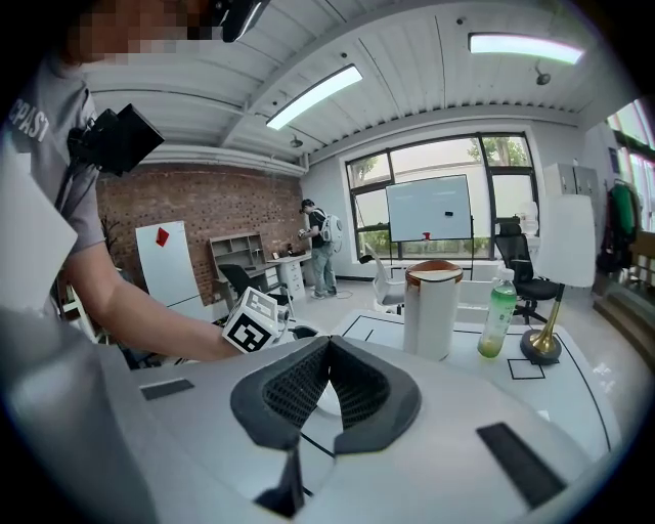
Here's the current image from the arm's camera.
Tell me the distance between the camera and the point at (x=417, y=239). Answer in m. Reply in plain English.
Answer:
I'd say 2.1 m.
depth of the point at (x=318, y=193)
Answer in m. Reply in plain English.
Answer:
3.4 m or so.
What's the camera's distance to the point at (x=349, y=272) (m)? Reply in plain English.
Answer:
The camera is 3.4 m from the point at (x=349, y=272).
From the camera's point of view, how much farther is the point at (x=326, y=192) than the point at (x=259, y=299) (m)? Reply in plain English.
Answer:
Something like 3.0 m.
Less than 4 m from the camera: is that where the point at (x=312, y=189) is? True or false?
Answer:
True
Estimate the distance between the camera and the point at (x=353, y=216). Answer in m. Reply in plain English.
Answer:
Around 3.2 m.
